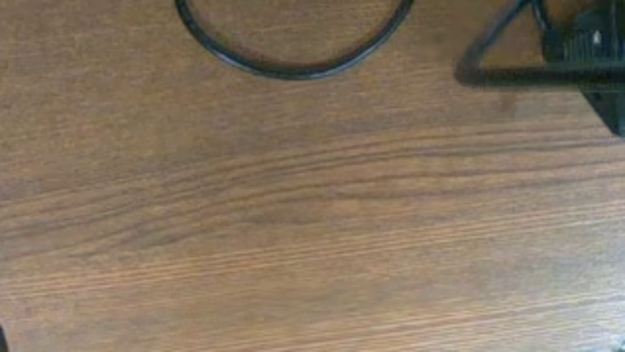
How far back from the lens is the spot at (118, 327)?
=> around 34 centimetres
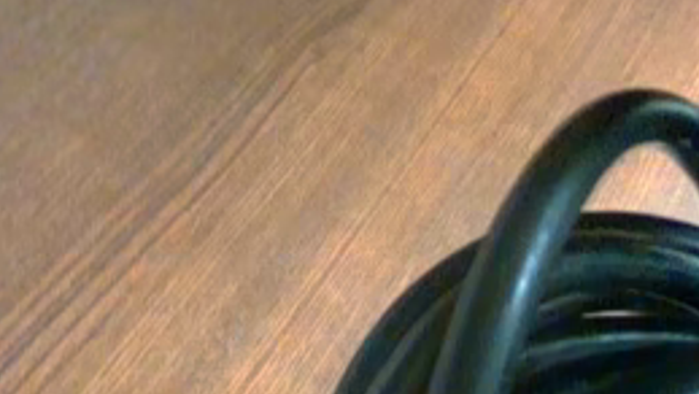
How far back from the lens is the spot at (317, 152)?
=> around 45 centimetres
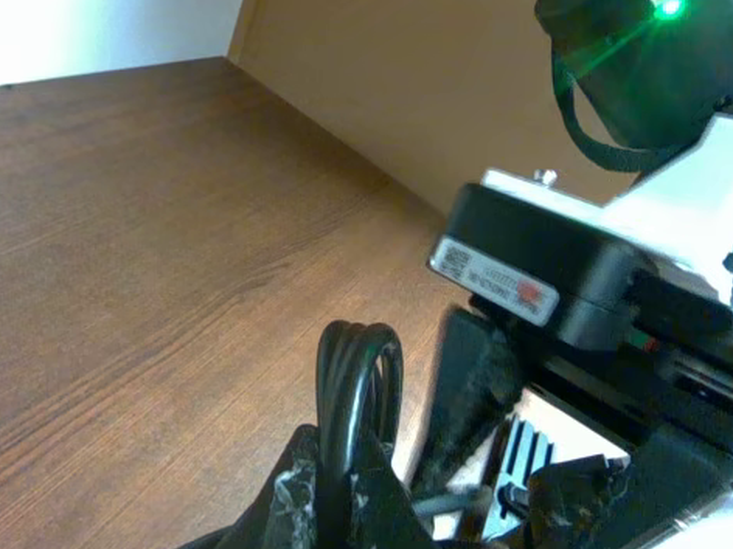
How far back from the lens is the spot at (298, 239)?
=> around 67 centimetres
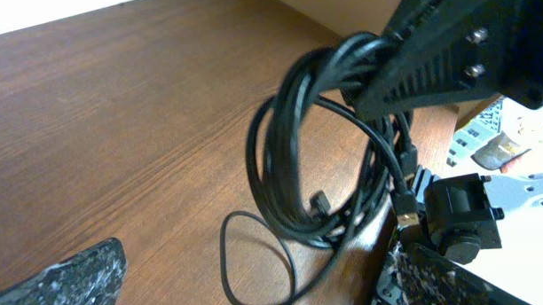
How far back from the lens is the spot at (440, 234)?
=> around 34 centimetres
